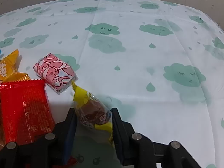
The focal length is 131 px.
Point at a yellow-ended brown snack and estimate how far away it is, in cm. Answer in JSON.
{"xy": [92, 110], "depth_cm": 10.3}
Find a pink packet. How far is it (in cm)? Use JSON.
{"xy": [55, 72], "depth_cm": 14.4}
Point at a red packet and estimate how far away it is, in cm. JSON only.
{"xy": [24, 109], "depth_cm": 11.9}
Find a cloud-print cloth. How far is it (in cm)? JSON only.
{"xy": [159, 61], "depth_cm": 17.1}
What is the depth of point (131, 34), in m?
0.222
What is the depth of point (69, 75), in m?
0.148
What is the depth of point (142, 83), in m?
0.150
